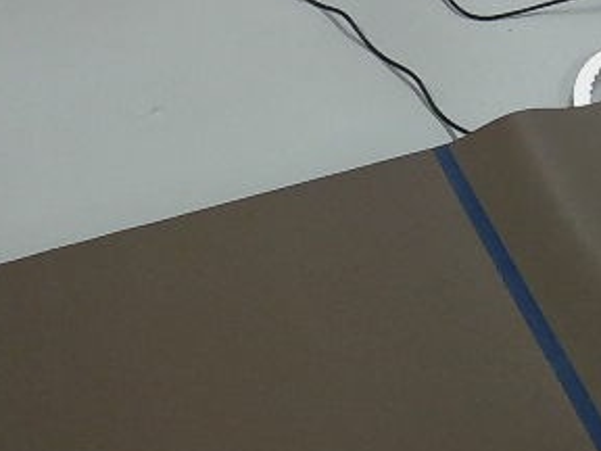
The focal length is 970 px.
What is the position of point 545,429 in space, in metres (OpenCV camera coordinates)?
(0.118, 0.098, 0.460)

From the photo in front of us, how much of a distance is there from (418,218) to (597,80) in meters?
0.283

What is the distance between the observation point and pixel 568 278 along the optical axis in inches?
20.12

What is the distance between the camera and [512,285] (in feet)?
1.679

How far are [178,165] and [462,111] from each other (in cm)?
21.8

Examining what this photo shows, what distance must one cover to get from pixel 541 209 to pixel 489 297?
0.067 metres

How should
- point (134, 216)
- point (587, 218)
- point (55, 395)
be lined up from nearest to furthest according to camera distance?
point (55, 395) < point (587, 218) < point (134, 216)

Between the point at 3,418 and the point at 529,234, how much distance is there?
28.8 cm

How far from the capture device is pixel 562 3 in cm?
80.7

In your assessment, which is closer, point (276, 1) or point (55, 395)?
point (55, 395)

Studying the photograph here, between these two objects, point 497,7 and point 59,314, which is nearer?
point 59,314

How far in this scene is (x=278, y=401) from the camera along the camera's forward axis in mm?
479

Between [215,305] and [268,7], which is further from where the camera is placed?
[268,7]

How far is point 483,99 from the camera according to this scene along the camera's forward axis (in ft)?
2.444

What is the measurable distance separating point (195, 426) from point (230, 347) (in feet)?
0.150

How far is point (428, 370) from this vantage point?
0.484m

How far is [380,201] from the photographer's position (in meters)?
0.552

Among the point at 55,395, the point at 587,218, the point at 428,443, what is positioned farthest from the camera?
the point at 587,218

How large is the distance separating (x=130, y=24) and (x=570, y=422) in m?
0.524

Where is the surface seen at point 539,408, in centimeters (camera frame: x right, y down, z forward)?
(11.7, 8.9, 46.7)

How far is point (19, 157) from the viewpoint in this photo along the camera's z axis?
734 millimetres

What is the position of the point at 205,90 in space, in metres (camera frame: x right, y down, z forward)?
(-0.074, -0.106, 0.768)

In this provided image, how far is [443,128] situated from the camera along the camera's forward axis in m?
0.728
